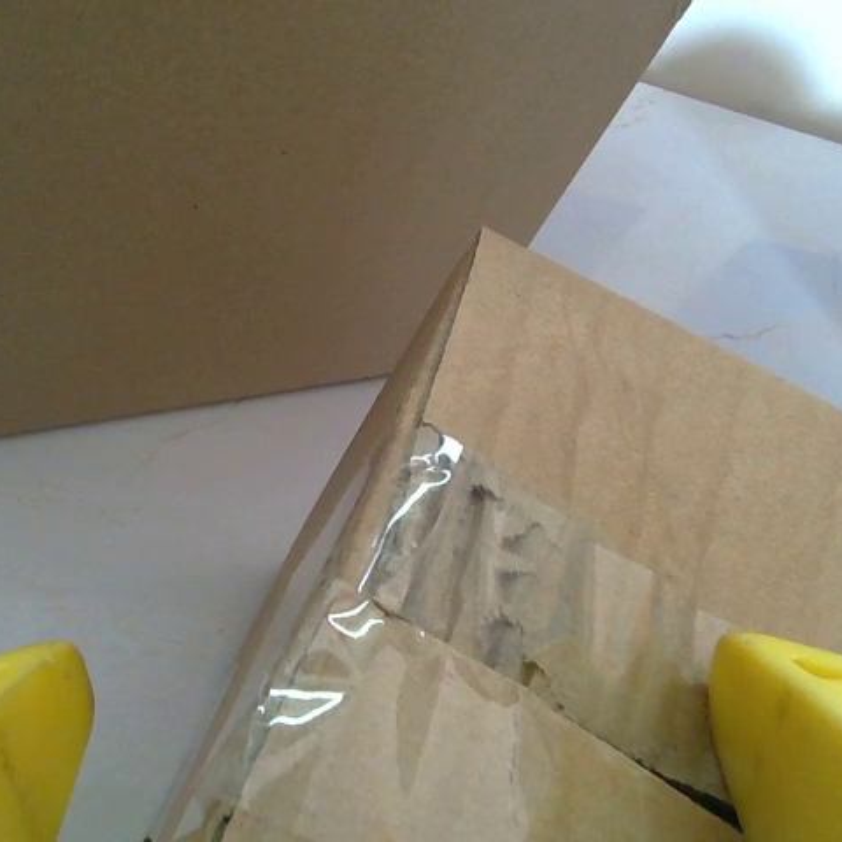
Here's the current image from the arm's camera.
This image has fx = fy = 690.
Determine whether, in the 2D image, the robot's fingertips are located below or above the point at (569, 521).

Below.

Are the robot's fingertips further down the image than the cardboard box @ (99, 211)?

Yes.

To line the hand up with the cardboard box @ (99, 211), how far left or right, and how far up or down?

Left by 6.8 centimetres; up by 4.7 centimetres.

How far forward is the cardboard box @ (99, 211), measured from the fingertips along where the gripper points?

Approx. 9.5 centimetres.

